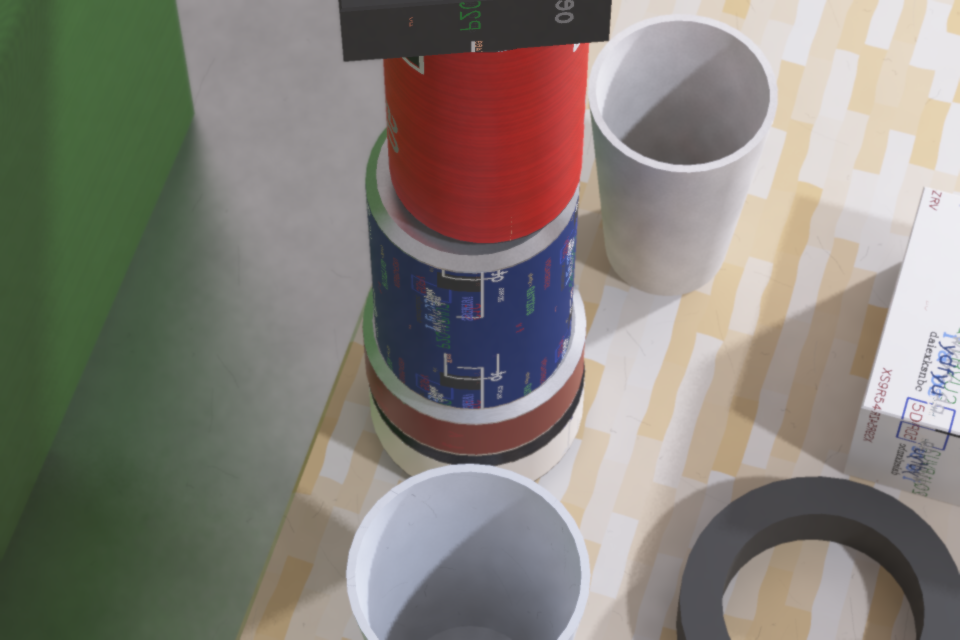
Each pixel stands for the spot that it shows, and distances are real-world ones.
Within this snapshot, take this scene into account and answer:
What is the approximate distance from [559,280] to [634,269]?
0.151m

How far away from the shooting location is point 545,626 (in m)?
1.015

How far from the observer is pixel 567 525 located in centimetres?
95.4

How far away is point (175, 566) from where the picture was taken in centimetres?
186.9

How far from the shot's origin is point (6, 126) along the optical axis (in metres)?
1.648

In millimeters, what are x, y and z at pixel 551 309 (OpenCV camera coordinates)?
(25, -4, 979)

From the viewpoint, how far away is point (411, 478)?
0.963 m

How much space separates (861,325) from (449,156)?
0.296 meters

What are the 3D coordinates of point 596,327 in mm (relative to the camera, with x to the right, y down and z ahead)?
(47, 3, 1121)

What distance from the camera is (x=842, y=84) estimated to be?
1179 mm

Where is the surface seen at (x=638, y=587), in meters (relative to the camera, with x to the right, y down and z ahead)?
(0.061, 0.103, 1.065)

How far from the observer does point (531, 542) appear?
987 mm

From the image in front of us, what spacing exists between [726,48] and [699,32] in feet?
0.040

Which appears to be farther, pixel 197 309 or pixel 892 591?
pixel 197 309

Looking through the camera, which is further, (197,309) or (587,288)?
(197,309)

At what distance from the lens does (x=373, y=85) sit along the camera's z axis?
2060mm

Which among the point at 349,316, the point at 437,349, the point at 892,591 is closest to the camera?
the point at 437,349

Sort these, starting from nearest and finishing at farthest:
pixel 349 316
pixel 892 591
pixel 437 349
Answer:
pixel 437 349 → pixel 892 591 → pixel 349 316

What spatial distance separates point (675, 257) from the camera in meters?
1.094

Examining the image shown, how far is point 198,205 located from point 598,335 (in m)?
0.930

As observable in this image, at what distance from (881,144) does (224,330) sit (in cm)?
87.3

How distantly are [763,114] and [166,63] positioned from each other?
953mm
